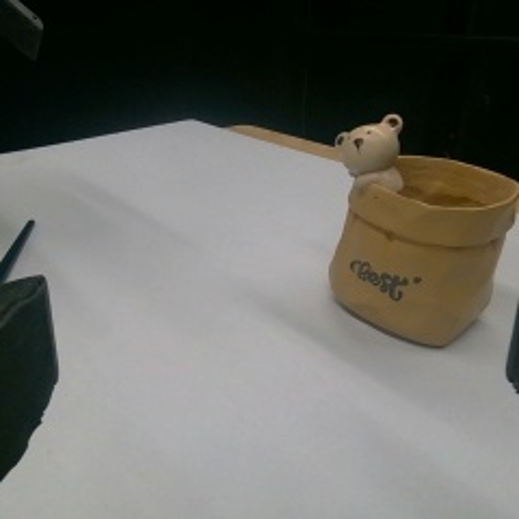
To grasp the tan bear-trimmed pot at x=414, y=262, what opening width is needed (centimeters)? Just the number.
7.4
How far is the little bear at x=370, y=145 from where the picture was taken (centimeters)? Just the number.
22.1
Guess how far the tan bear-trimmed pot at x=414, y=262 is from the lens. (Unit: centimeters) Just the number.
22.1
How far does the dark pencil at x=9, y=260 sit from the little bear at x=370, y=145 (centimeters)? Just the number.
24.7
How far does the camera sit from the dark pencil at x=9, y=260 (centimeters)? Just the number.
32.2
